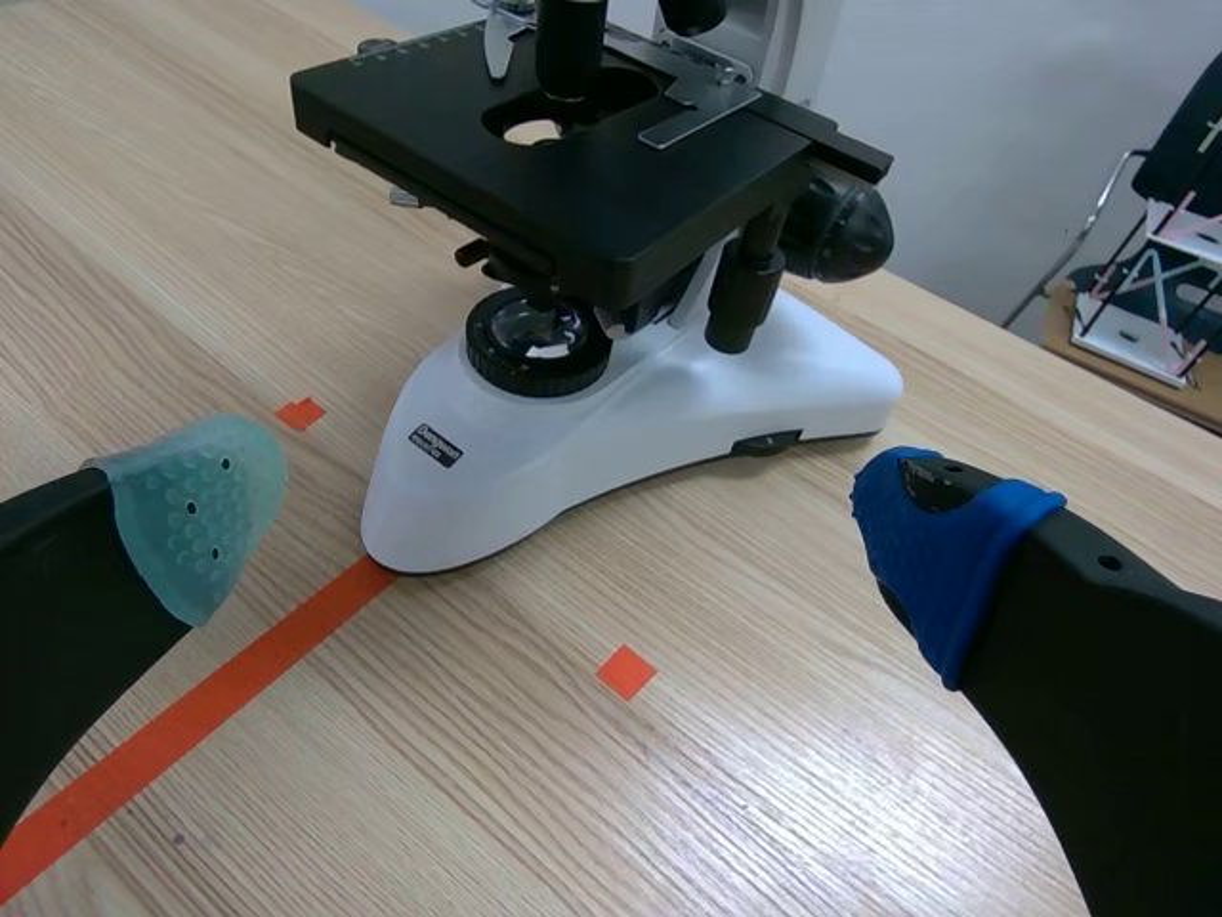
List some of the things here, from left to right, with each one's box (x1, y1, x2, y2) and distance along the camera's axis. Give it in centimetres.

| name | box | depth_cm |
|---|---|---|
| orange tape strip | [0, 558, 395, 906] | 25.6 |
| orange tape strip | [275, 397, 325, 432] | 39.0 |
| white and black microscope | [292, 0, 901, 573] | 21.7 |
| orange tape square | [596, 646, 657, 701] | 32.4 |

